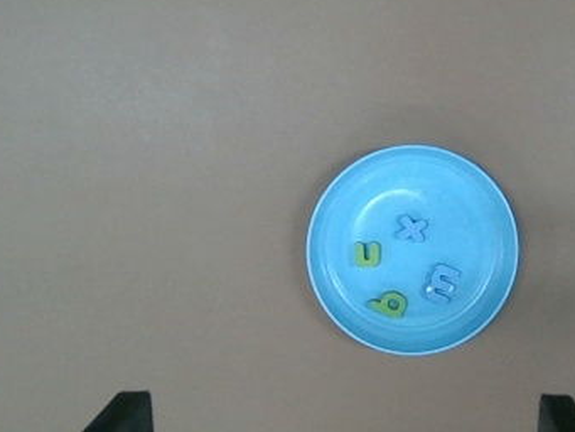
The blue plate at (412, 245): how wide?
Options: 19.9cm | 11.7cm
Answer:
19.9cm
